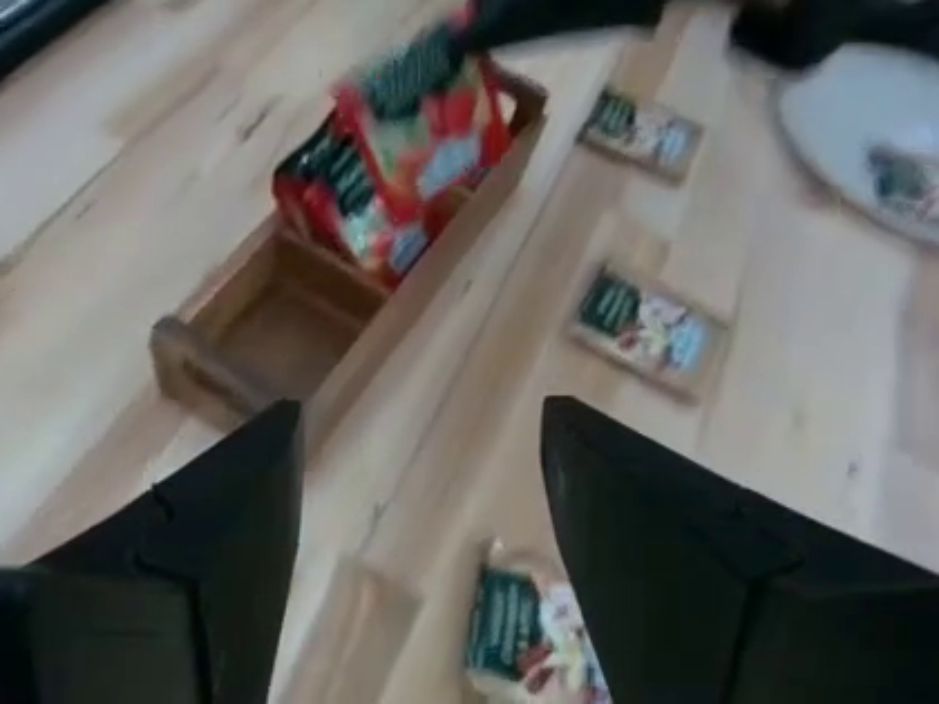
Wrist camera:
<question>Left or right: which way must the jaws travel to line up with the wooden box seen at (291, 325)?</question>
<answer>Left.</answer>
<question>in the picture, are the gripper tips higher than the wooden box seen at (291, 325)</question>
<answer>No.</answer>
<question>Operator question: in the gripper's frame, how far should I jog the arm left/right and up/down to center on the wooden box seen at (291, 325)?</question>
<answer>Left by 0.046 m and down by 0.076 m.</answer>
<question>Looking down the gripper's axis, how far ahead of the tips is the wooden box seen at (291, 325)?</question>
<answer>0.241 m.</answer>
